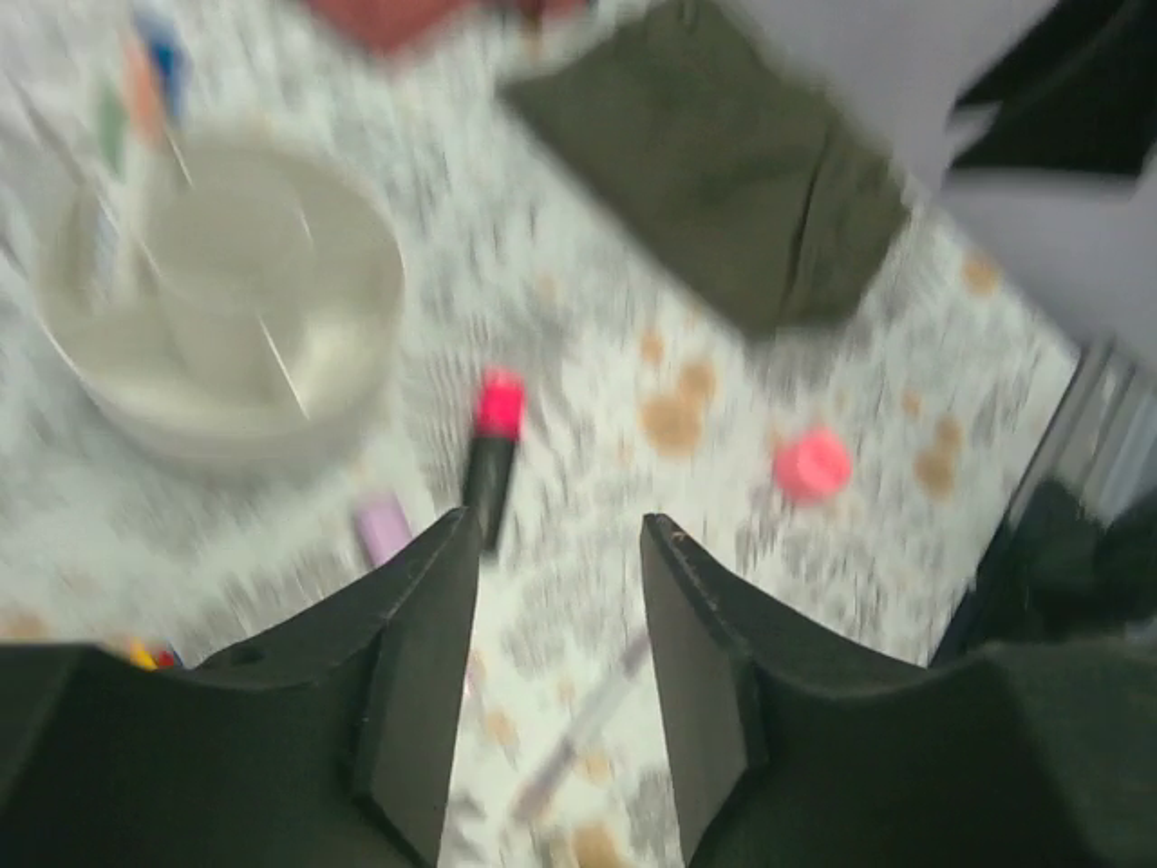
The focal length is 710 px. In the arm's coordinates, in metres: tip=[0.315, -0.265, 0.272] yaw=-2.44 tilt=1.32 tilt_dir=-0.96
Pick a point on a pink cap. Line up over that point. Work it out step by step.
Pink cap: at (814, 465)
Where the gripper would land: (398, 660)
Offset right in the picture ~ 0.245 m
Offset up in the picture ~ 0.127 m
Picture right, in the arm's axes = (cos(yaw), sin(yaw)) = (cos(-2.44), sin(-2.44)) = (-0.764, -0.645)
Picture up, in the arm's axes = (-sin(yaw), cos(yaw)) = (0.645, -0.764)
Move = offset right * picture right + offset up * picture up = 0.245 * (-0.764, -0.645) + 0.127 * (0.645, -0.764) = (-0.105, -0.255) m
Target = tip + move = (0.315, -0.265) + (-0.105, -0.255) = (0.210, -0.520) m
Distance to move = sqrt((-0.105)**2 + (-0.255)**2) = 0.276 m
Lined up before moving (within 0.02 m)? 0.276 >= 0.02, so no
